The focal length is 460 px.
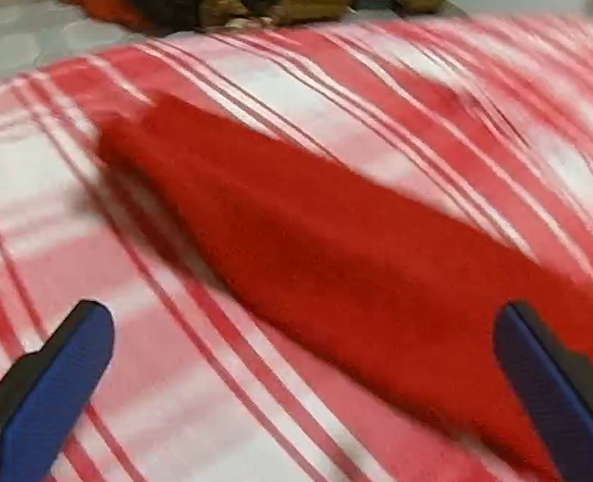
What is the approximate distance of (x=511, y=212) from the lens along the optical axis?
255mm

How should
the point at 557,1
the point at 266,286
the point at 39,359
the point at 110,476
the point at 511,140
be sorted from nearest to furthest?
the point at 39,359 → the point at 110,476 → the point at 266,286 → the point at 511,140 → the point at 557,1

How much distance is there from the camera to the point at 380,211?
0.21 m

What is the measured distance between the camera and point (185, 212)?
17.5cm

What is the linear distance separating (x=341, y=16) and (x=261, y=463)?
179.5cm

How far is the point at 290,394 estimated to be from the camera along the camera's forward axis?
0.15 metres

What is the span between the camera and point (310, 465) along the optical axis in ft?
0.46

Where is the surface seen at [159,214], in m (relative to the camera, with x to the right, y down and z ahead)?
(-0.056, -0.010, 0.180)

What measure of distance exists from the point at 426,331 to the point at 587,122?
353 millimetres

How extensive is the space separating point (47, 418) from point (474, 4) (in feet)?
8.21

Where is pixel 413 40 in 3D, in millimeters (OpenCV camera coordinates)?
(106, -177, 371)

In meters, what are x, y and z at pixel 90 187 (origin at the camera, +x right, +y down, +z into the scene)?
(-0.086, -0.020, 0.177)

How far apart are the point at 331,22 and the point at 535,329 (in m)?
1.78

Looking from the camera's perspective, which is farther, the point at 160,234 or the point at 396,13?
the point at 396,13

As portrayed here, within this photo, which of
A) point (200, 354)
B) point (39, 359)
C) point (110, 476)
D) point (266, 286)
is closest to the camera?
point (39, 359)

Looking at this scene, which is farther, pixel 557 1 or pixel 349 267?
pixel 557 1

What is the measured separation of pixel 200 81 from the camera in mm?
247

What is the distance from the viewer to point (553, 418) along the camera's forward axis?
78 mm

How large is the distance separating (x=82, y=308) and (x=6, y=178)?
10.3 centimetres

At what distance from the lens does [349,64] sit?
305 millimetres

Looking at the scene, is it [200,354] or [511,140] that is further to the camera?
[511,140]

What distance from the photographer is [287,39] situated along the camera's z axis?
0.31 meters

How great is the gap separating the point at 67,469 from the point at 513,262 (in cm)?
21.6
